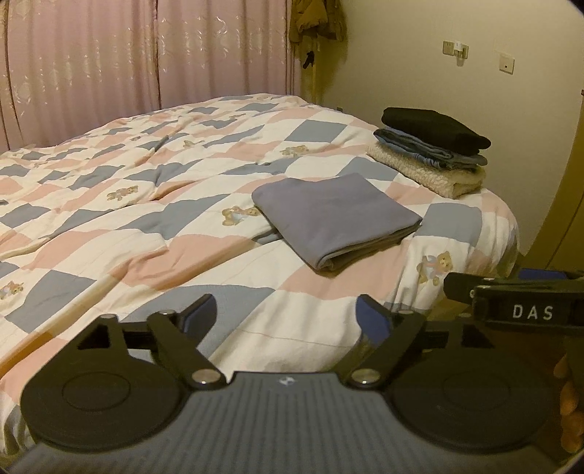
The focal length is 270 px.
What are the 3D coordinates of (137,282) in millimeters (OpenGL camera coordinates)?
(-213, -70, -341)

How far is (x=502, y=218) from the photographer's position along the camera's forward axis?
49.2 centimetres

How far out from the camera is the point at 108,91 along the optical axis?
4.754ft

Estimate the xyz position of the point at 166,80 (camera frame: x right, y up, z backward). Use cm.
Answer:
(-87.7, 111.6, -162.5)

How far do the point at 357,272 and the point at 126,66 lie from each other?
203.6 centimetres

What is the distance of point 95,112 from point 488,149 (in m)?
2.61

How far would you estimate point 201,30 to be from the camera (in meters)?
1.52

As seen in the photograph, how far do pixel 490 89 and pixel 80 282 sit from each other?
6.058ft

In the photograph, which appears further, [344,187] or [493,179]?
[493,179]

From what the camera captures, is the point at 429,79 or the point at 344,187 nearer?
the point at 344,187

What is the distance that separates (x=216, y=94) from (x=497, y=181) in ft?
6.68

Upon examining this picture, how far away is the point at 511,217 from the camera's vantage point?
1.691 feet

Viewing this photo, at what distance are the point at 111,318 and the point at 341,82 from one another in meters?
2.47

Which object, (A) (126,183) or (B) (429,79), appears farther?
(B) (429,79)

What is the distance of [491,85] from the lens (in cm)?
103.4

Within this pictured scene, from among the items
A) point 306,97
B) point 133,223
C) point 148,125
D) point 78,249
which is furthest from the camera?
point 306,97

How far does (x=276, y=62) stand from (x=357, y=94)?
72.2 centimetres

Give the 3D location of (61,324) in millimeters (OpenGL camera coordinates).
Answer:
(-304, -122, -257)

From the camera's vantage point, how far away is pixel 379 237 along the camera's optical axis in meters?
0.39

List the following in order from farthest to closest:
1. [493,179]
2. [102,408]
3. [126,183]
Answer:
[493,179]
[126,183]
[102,408]

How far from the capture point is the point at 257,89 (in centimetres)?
202.5

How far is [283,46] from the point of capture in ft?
6.03

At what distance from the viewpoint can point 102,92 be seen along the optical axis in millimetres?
1428
